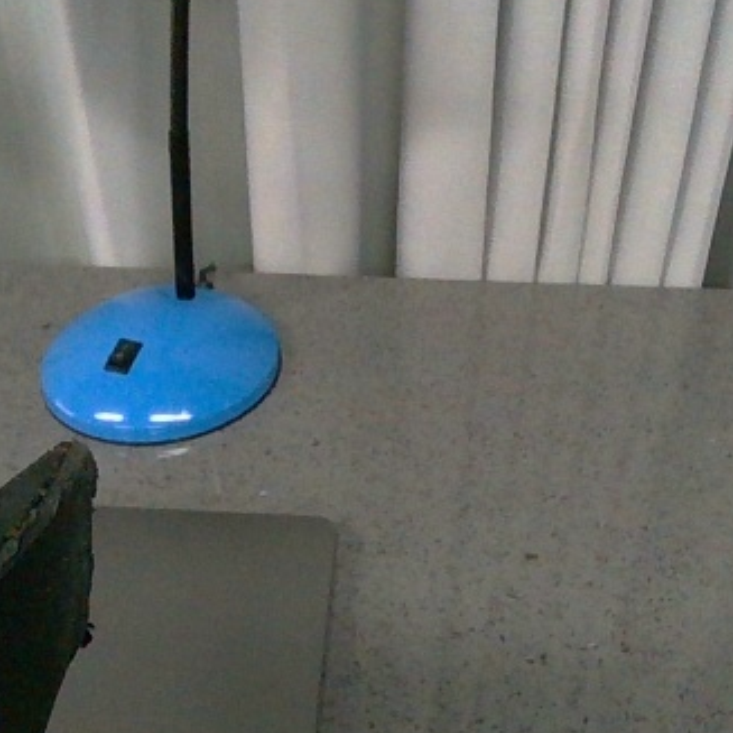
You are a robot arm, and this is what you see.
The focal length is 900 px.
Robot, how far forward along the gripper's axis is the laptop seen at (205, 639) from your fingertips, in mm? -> 165
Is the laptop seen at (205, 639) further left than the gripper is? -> Yep.
